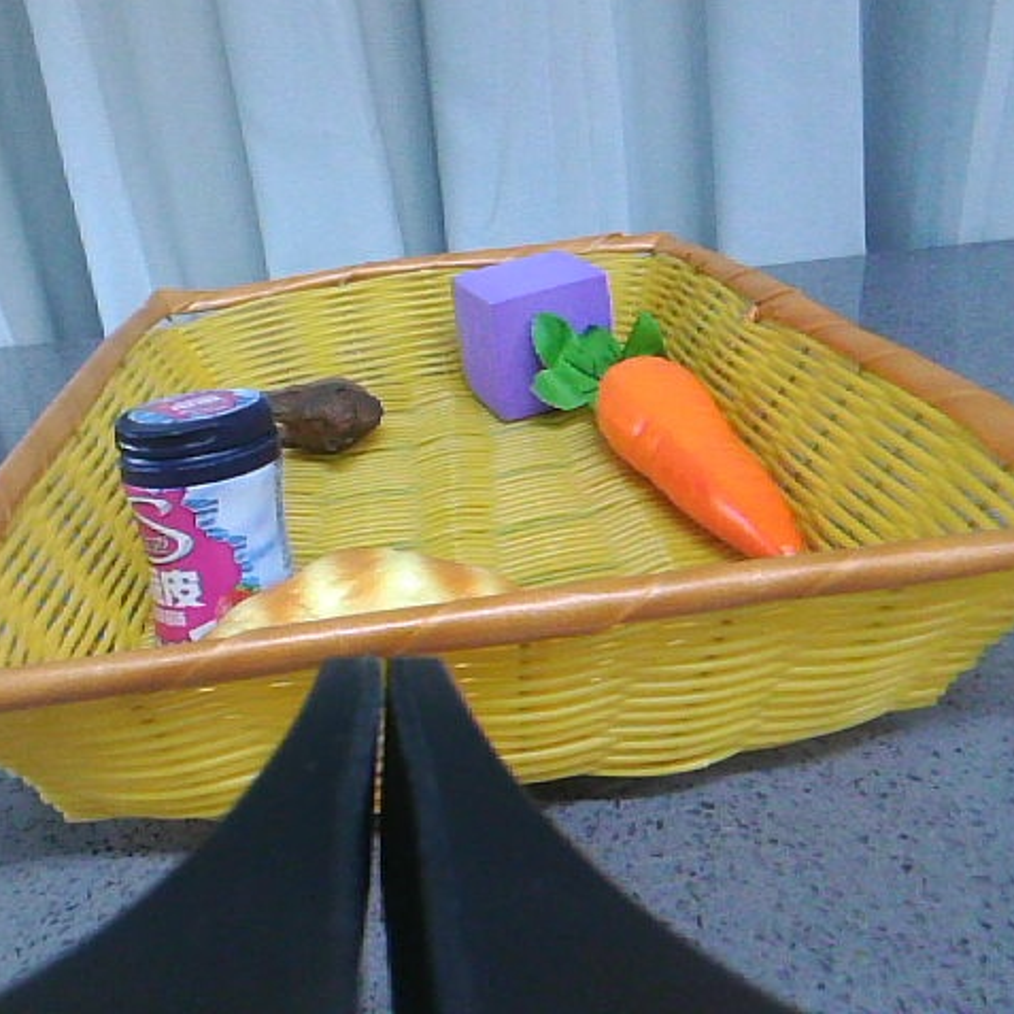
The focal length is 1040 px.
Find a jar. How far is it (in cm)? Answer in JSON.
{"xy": [200, 451], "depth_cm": 28.0}
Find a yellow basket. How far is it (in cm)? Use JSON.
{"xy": [649, 653], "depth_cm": 21.8}
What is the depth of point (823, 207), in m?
0.637
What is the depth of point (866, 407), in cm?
30.2
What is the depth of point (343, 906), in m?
0.068
